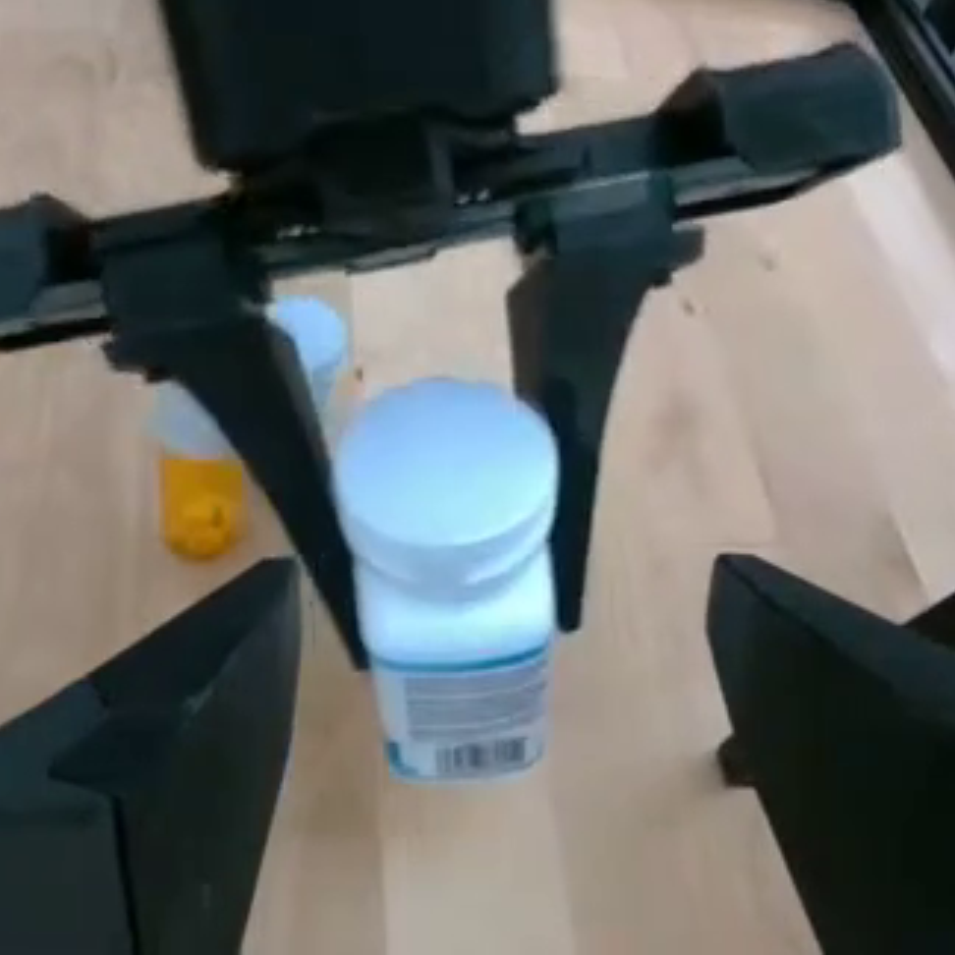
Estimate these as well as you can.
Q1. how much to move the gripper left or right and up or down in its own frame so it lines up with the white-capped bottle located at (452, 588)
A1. left 0.4 centimeters, then down 2.8 centimeters

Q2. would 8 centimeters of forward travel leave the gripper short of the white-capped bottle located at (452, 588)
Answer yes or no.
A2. no

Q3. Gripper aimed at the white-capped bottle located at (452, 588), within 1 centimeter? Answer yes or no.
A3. no

